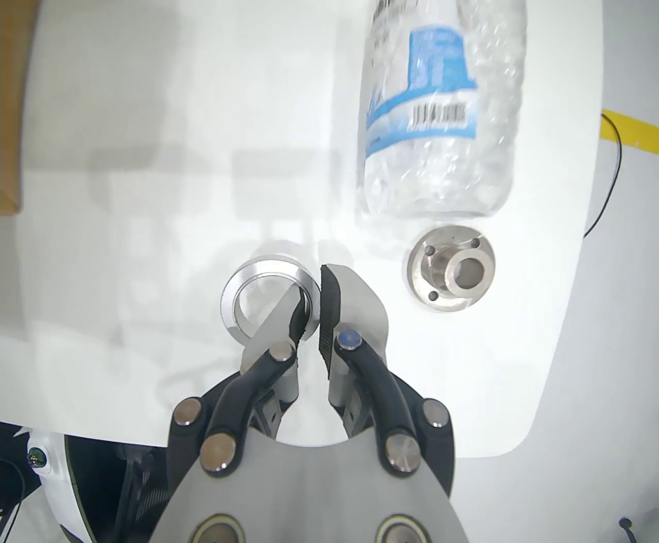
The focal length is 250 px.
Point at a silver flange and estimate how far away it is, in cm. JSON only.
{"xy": [451, 263], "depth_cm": 14.6}
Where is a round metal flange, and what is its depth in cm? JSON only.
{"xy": [273, 265], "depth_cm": 11.9}
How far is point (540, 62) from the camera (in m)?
0.15
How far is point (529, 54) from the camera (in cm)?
14.7
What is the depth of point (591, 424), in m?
0.86
